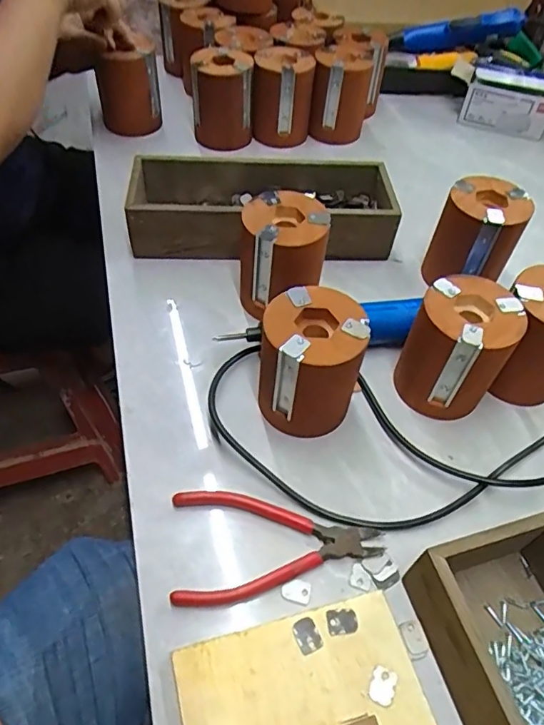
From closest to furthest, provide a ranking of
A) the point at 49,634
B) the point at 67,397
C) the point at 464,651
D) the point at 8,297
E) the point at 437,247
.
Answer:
the point at 464,651 → the point at 49,634 → the point at 437,247 → the point at 8,297 → the point at 67,397

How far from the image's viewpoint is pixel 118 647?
42.5cm

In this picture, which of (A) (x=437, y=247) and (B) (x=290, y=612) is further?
(A) (x=437, y=247)

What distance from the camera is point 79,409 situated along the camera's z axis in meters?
0.99

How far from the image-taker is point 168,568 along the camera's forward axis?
36.7 cm

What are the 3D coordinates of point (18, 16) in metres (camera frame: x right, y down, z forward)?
(-0.231, -0.316, 0.481)

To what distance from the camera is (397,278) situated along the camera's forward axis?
566 mm

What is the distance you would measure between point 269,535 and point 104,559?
19.0 cm

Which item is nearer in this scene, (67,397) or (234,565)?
(234,565)

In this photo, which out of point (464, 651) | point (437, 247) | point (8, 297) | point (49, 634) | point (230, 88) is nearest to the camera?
point (464, 651)

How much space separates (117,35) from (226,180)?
0.21 m

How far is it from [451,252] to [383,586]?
1.069 ft

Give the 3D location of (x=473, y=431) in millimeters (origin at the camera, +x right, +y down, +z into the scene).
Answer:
(175, 60, 456)

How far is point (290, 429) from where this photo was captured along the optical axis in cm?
43.1

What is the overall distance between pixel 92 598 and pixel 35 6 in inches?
21.12

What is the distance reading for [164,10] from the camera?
72.0 cm

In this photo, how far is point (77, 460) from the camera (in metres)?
1.06

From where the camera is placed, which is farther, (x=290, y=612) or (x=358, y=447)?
(x=358, y=447)

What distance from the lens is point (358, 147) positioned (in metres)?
0.72

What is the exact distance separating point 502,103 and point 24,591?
83.0cm

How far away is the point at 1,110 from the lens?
1.554 ft

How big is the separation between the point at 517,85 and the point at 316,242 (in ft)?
1.63

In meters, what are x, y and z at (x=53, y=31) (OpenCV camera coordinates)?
(-0.228, -0.345, 0.549)
